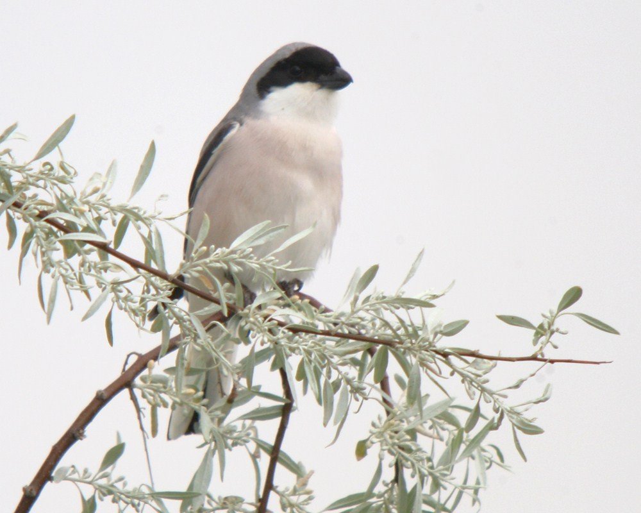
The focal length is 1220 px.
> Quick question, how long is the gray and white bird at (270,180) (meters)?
0.188 meters.
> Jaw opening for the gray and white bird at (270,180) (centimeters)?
6.9 centimeters.
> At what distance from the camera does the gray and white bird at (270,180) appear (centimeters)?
55.0 centimeters.
